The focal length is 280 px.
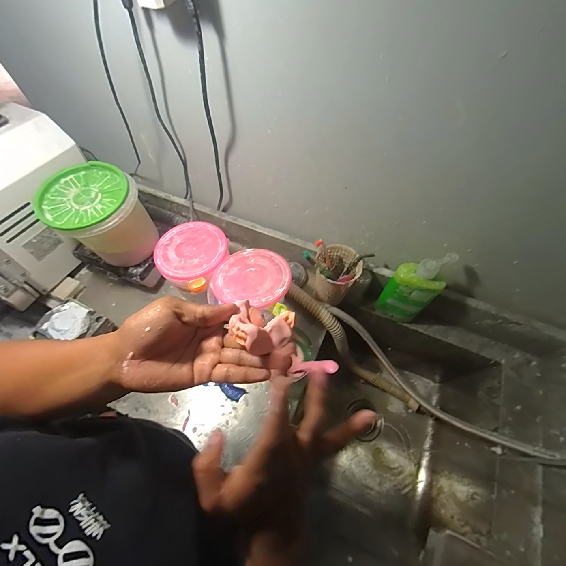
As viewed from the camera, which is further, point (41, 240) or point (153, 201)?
point (153, 201)

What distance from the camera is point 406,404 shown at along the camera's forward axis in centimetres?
84.3

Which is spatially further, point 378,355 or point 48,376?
point 378,355

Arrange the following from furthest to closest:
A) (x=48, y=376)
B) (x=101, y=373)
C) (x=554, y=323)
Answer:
(x=554, y=323) > (x=48, y=376) > (x=101, y=373)

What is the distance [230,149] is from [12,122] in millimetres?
435

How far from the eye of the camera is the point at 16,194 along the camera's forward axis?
55.0 centimetres

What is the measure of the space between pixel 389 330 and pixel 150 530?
0.62m

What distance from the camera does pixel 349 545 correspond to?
50.2cm

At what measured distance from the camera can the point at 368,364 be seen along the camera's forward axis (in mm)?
901

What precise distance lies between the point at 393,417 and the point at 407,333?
307mm

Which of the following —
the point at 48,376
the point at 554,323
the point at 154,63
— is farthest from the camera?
the point at 554,323

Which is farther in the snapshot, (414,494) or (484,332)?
(414,494)

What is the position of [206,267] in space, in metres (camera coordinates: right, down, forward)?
(-0.159, -0.033, 0.583)

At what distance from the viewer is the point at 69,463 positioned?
0.879 feet

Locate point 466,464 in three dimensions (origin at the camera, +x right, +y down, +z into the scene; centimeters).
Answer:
(46.5, 46.0, 70.5)

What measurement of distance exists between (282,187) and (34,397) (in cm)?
52.0

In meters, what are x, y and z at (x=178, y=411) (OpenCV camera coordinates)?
(-0.224, 0.274, 0.596)

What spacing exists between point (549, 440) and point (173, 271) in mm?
809

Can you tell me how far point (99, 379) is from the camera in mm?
268

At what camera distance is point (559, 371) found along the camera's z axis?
579mm

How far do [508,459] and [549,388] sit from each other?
0.17 meters

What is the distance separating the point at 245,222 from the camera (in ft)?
2.36

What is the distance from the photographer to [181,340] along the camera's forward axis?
286 mm
